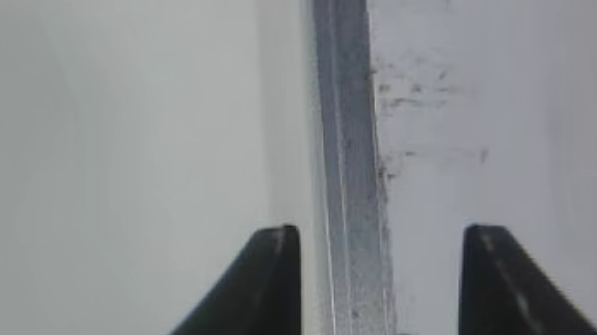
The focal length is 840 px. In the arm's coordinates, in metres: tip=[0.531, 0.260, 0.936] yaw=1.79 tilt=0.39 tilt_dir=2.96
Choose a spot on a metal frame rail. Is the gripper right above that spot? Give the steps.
Metal frame rail: at (341, 113)
Going straight down, the gripper lands at: (306, 175)
Error right in the picture ≈ 0.010 m
Error up in the picture ≈ 0.019 m
Picture right, in the arm's axes = (cos(yaw), sin(yaw)) = (cos(1.79), sin(1.79)) = (-0.217, 0.976)
Picture up, in the arm's axes = (-sin(yaw), cos(yaw)) = (-0.976, -0.217)
Move = error right · picture right + error up · picture up = 0.010 · (-0.217, 0.976) + 0.019 · (-0.976, -0.217) = (-0.021, 0.006) m
Goal = tip + move = (0.531, 0.260) + (-0.021, 0.006) = (0.510, 0.266) m
Length of the move = √((-0.021)² + 0.006²) = 0.022 m
Lined up (within 0.02 m)? 0.022 ≥ 0.02, so no
